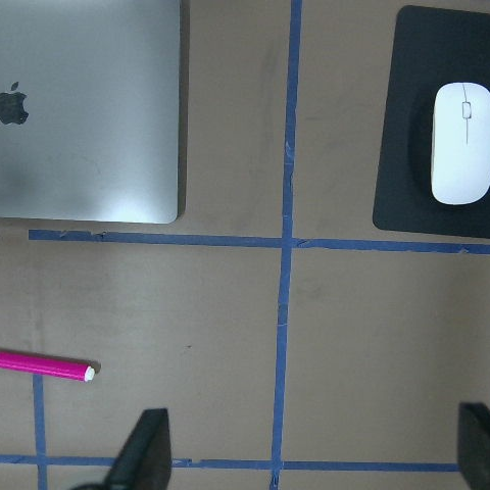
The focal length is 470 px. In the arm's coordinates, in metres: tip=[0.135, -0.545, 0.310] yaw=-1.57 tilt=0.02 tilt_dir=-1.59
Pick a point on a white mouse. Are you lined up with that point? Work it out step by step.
White mouse: pixel (464, 111)
Going straight down, the gripper lands at: (282, 274)
Gap right in the picture ≈ 0.167 m
Gap up in the picture ≈ 0.151 m
Picture right, in the arm's axes = (cos(yaw), sin(yaw)) = (cos(-1.57), sin(-1.57)) = (0.001, -1.000)
Picture up, in the arm's axes = (-sin(yaw), cos(yaw)) = (1.000, 0.001)
Move = gap right * picture right + gap up * picture up = 0.167 * (0.001, -1.000) + 0.151 * (1.000, 0.001) = (0.151, -0.167) m
Target = tip + move = (0.135, -0.545) + (0.151, -0.167) = (0.286, -0.712) m
Distance to move = sqrt(0.151^2 + (-0.167)^2) = 0.225 m
Lined up (within 0.02 m)? 0.225 >= 0.02, so no
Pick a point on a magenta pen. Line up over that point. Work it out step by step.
Magenta pen: pixel (27, 362)
Going straight down, the gripper lands at: (282, 274)
Gap right in the picture ≈ -0.255 m
Gap up in the picture ≈ -0.084 m
Picture right, in the arm's axes = (cos(yaw), sin(yaw)) = (cos(-1.57), sin(-1.57)) = (0.001, -1.000)
Picture up, in the arm's axes = (-sin(yaw), cos(yaw)) = (1.000, 0.001)
Move = gap right * picture right + gap up * picture up = -0.255 * (0.001, -1.000) + (-0.084) * (1.000, 0.001) = (-0.084, 0.255) m
Target = tip + move = (0.135, -0.545) + (-0.084, 0.255) = (0.051, -0.290) m
Distance to move = sqrt((-0.084)^2 + 0.255^2) = 0.268 m
Lined up before the move (within 0.02 m)? 0.268 >= 0.02, so no
